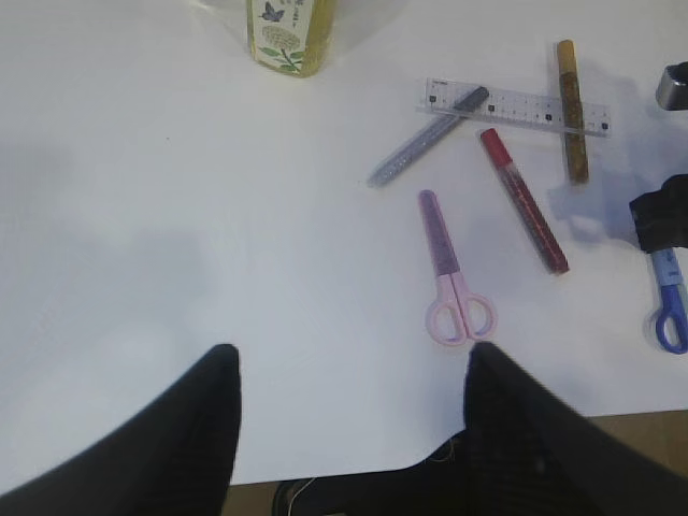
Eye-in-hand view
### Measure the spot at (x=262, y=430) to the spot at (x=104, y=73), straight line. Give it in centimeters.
As the crow flies, the spot at (x=262, y=430) to the spot at (x=104, y=73) is 29.1 cm.

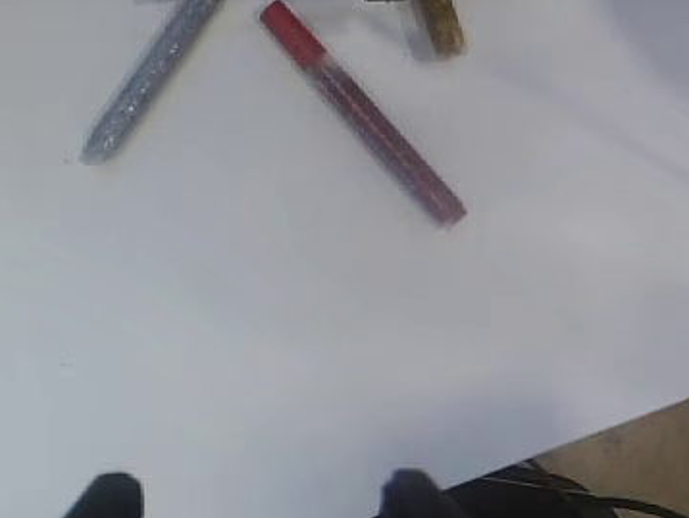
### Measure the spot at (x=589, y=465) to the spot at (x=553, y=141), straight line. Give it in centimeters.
As the crow flies, the spot at (x=589, y=465) to the spot at (x=553, y=141) is 84.7 cm.

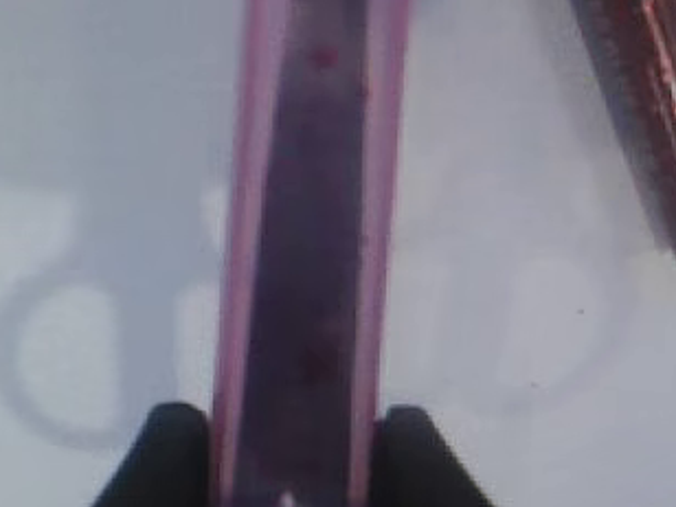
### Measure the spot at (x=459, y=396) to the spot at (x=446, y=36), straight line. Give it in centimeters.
As the crow flies, the spot at (x=459, y=396) to the spot at (x=446, y=36) is 6.7 cm.

